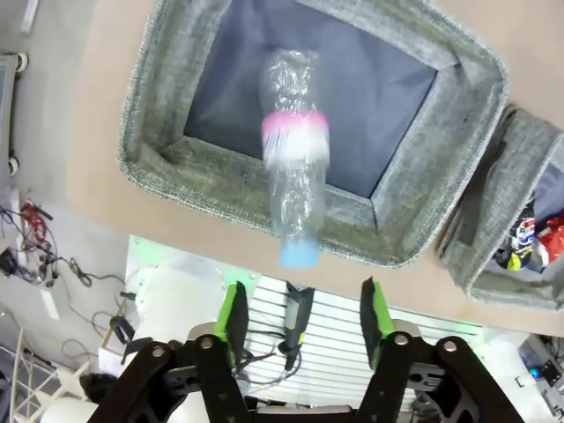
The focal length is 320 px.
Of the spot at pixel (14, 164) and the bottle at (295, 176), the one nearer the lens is the bottle at (295, 176).
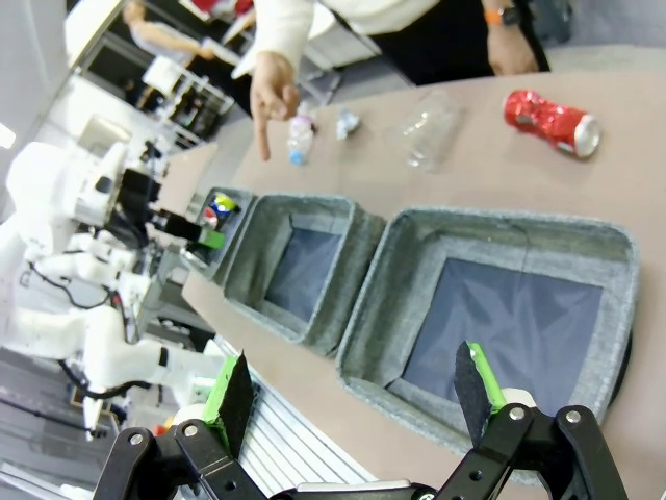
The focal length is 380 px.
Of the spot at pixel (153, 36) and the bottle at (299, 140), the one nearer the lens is the bottle at (299, 140).
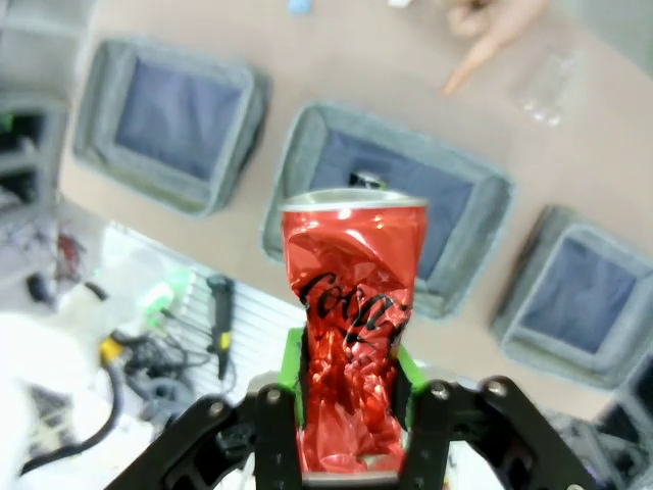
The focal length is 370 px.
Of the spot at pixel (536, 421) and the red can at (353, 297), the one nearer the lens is the spot at pixel (536, 421).
